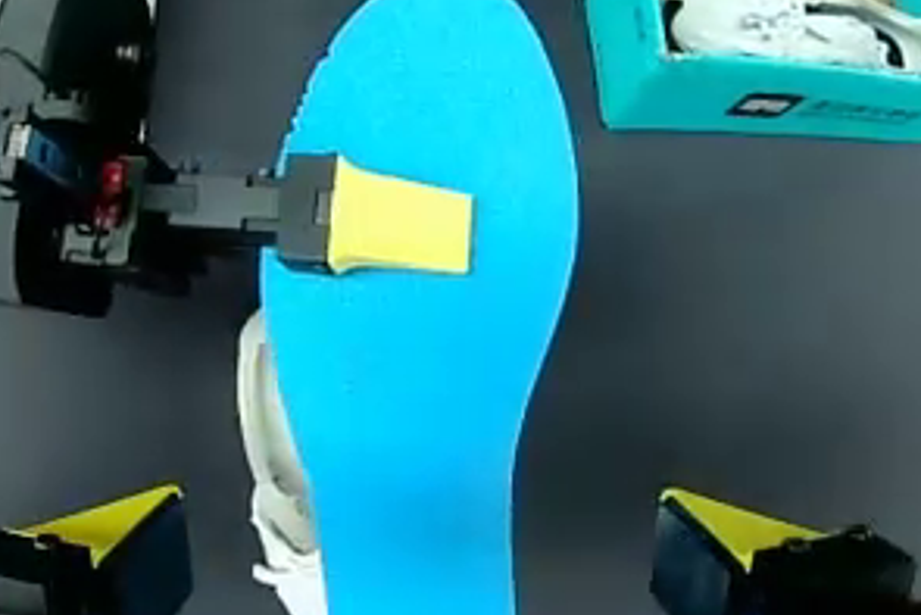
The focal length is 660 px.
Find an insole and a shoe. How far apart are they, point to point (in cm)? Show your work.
Insole: pixel (410, 369), depth ≈ 17.7 cm
Shoe: pixel (735, 17), depth ≈ 49.4 cm
Gap in the image plane ≈ 36.4 cm
Depth gap = 49.4 - 17.7 = 31.7 cm
Straight-line distance = sqrt(gap in the image plane^2 + depth gap^2) = sqrt(36.4^2 + 31.7^2) = 48.3 cm
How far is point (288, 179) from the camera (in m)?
0.16
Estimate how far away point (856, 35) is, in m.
0.46
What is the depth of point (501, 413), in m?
0.18
